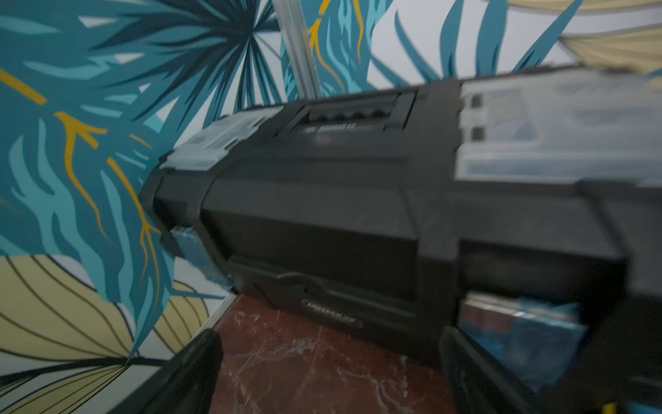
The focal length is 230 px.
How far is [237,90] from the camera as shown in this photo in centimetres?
35.5

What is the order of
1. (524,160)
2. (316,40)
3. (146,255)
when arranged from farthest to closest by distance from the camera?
(316,40) → (146,255) → (524,160)

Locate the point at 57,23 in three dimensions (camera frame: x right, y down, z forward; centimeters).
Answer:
(-23.6, -14.8, 20.1)

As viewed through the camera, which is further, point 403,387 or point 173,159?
point 173,159

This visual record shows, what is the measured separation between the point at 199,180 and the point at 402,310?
0.600 ft

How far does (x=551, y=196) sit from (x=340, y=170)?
101mm

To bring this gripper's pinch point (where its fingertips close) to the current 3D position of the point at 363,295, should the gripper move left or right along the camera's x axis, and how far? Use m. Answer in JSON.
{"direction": "right", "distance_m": 0.022}

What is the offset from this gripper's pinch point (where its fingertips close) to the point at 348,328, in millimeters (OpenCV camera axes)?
(18, 64, 135)

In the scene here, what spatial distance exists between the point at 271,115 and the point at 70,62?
179 mm

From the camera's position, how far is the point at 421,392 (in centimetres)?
20.1

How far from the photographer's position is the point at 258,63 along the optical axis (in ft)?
1.24

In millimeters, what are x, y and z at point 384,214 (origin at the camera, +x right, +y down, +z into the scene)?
(29, 4, 121)

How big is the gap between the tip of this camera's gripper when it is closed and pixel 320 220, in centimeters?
6.0

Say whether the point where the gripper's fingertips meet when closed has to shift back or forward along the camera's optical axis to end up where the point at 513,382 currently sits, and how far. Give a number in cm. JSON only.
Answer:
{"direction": "back", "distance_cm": 3.1}

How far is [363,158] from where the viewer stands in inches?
5.91

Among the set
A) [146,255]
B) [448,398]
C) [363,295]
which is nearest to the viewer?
[363,295]

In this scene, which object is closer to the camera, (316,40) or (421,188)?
(421,188)

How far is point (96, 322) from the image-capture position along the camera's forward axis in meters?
0.25

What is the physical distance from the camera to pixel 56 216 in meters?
0.22

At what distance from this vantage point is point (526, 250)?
94mm

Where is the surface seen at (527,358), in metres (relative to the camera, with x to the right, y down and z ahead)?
(0.098, 0.071, 0.114)

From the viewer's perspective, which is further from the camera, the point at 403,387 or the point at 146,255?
the point at 146,255

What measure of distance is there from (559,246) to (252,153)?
202 mm

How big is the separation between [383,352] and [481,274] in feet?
0.54

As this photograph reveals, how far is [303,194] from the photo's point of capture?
0.486ft

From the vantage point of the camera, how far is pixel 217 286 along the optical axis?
36.3 cm

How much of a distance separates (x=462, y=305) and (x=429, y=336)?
38mm
